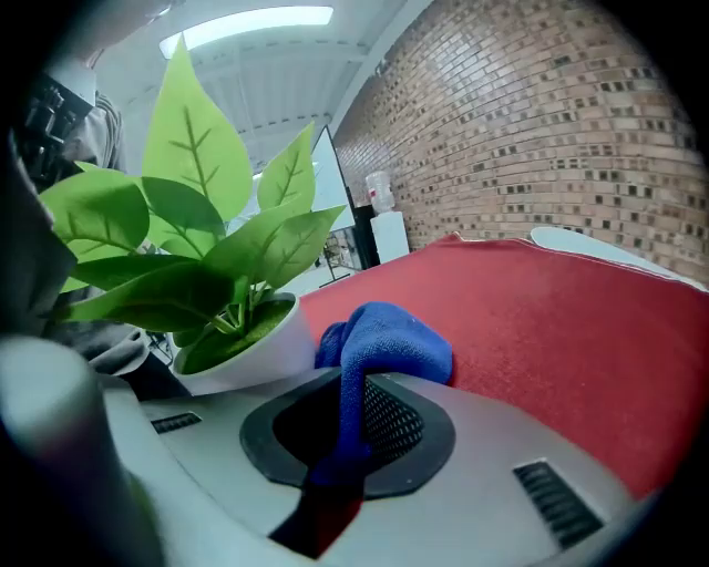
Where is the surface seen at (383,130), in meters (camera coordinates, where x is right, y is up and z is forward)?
(0.493, 2.249, 1.906)

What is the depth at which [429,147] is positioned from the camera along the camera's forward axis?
1455 mm

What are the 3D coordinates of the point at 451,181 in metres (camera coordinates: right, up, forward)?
(1.059, 1.076, 1.428)

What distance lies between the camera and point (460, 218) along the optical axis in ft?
5.053

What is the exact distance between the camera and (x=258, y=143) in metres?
3.309

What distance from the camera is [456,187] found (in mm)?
1407

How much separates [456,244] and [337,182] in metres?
1.728

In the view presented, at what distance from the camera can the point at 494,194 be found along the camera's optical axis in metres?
1.080

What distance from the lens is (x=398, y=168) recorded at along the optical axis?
2058mm

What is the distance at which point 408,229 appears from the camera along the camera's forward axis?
2453mm

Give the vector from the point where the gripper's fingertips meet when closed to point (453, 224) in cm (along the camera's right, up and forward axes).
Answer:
(117.4, 72.6, 154.3)

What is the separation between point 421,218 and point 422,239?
1.002ft

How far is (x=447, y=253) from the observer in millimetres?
421

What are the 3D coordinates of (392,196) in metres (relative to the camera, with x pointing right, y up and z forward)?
(0.630, 1.292, 2.265)

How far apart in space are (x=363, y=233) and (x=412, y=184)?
1.232 m

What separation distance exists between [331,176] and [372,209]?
1.210 metres

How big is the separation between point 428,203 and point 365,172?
1.656m

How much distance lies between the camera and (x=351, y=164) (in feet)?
10.341

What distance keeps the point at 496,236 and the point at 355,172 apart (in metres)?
3.032

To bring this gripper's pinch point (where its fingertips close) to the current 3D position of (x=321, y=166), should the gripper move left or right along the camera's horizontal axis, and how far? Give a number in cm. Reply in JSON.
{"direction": "left", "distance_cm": 36.4}
